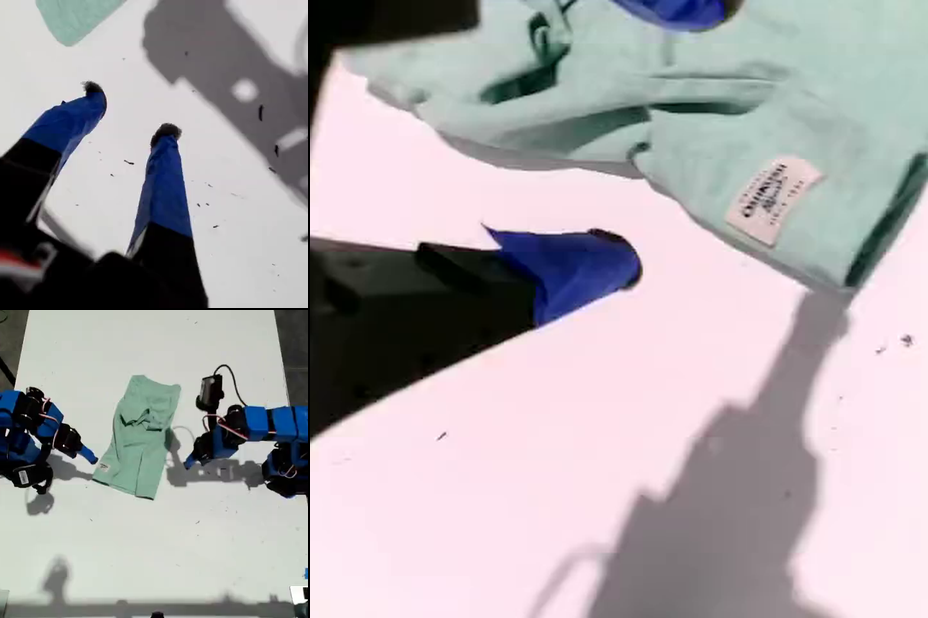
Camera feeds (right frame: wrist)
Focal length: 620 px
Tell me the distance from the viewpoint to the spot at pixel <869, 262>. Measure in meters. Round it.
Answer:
about 0.17 meters
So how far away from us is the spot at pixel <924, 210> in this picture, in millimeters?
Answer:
about 159 millimeters
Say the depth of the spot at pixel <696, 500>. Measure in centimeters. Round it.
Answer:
about 19 centimeters
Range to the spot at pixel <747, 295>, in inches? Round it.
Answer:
about 7 inches
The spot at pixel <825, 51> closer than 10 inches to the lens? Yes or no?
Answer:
yes
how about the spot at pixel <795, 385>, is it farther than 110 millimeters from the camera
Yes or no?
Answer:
yes
